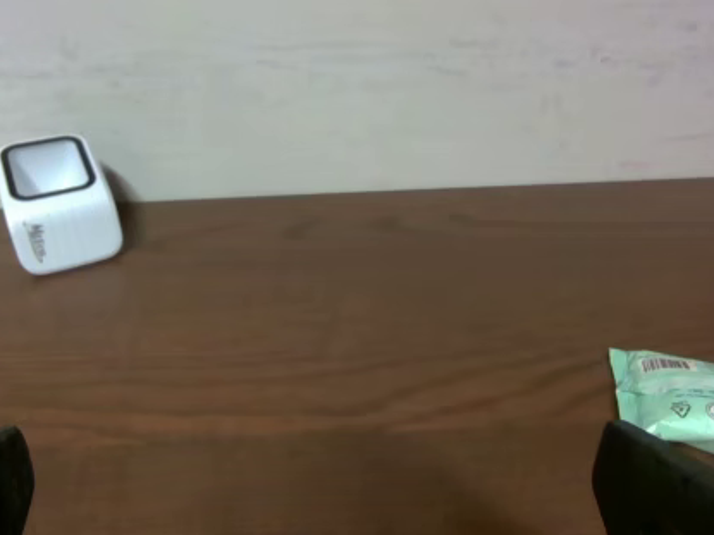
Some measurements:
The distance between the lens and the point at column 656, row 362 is 35 centimetres.
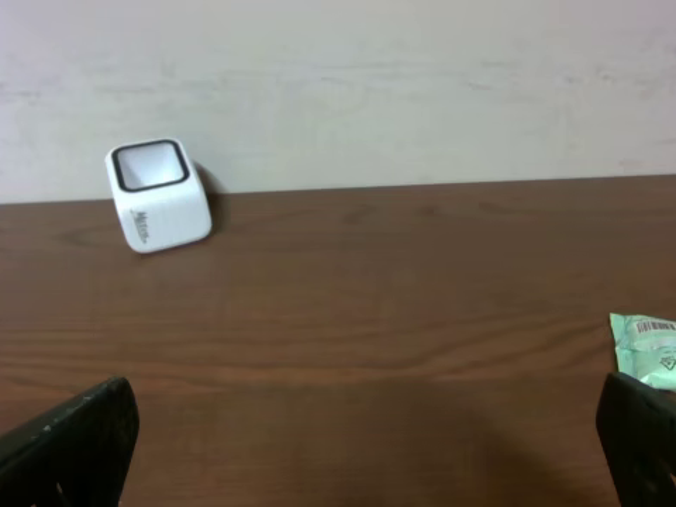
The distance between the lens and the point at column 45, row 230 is 57 centimetres.
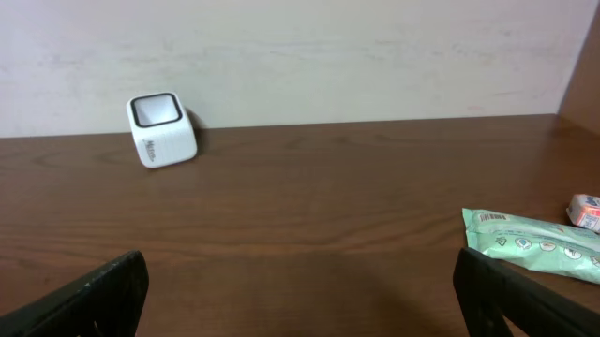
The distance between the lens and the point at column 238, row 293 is 28 centimetres.
